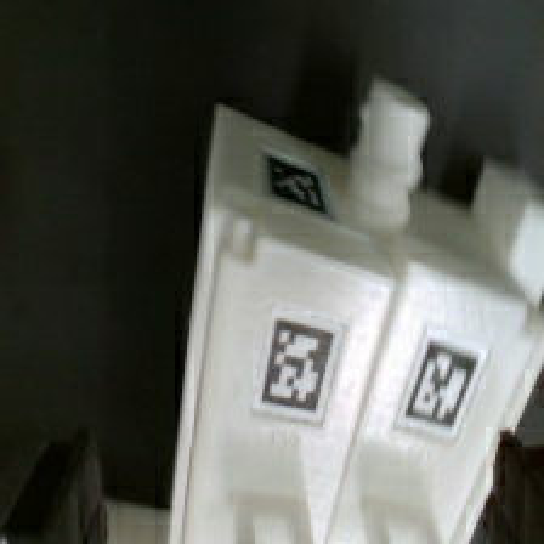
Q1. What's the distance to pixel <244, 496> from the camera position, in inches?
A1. Pixel <244, 496> sits about 5.5 in away.

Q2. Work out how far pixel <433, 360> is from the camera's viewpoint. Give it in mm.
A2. I'd estimate 132 mm.

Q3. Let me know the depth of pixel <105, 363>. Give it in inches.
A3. It's roughly 7.4 in from the lens.

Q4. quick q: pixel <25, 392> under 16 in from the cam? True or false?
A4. True

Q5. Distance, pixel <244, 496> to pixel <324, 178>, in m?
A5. I'd say 0.074 m.

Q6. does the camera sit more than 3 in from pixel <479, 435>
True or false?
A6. True

